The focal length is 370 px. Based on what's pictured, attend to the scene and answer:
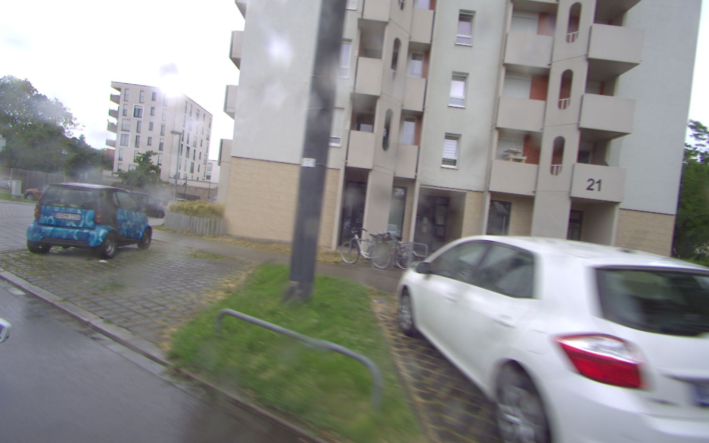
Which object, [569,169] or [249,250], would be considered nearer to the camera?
[249,250]

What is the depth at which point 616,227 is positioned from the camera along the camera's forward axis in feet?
48.1

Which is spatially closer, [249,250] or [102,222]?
[102,222]

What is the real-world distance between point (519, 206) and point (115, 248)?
1525cm

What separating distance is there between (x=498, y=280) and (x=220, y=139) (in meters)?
17.9

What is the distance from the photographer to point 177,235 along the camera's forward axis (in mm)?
14311

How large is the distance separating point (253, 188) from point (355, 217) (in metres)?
4.38

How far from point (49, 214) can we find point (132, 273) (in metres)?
2.50

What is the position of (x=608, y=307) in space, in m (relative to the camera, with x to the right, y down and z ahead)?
(1.55, 0.51, 2.23)

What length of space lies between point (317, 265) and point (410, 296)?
149 cm

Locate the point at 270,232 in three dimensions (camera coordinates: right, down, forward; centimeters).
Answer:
(-341, 42, 1492)

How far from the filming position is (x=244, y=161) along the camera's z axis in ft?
49.0

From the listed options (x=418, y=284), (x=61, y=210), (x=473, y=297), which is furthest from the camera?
(x=61, y=210)

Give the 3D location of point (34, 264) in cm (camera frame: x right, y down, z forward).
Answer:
(-603, 77, 697)

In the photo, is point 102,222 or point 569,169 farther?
point 569,169

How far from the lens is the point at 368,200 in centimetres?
1388

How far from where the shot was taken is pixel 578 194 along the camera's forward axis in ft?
47.6

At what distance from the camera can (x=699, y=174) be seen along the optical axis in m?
21.5

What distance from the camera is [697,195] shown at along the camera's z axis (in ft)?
77.4

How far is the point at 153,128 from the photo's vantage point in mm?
73740

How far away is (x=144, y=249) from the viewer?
31.9 feet

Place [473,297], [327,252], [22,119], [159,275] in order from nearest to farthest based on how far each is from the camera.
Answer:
[473,297] → [159,275] → [327,252] → [22,119]

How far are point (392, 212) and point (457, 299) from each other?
40.7ft
